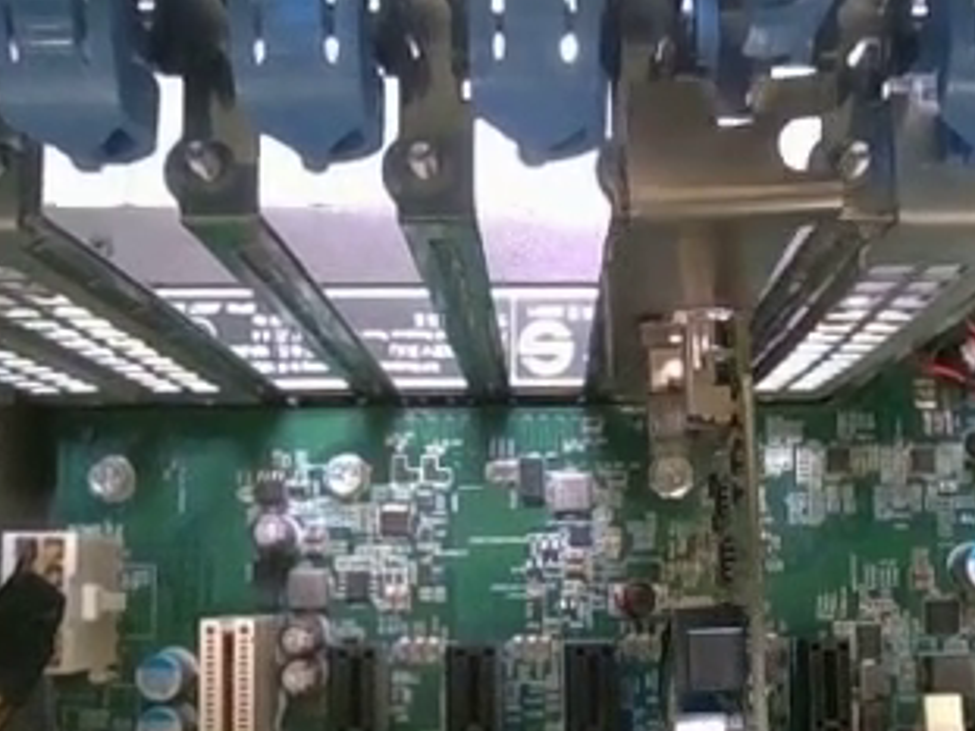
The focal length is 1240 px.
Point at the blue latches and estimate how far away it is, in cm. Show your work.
Location: (293, 48)
Opposite edges: (232, 69), (368, 46)
Apparent size = sqrt((368 - 232)^2 + (69 - 46)^2) = 138 px
Actual size: about 1.1 cm
Distance = focal length * actual size / apparent size = 1240 * 1.1 / 138 = 9.9 cm
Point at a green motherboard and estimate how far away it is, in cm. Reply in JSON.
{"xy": [453, 516], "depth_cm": 22.5}
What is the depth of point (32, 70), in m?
0.102
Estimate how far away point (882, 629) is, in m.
0.226
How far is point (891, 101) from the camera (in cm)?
11.7
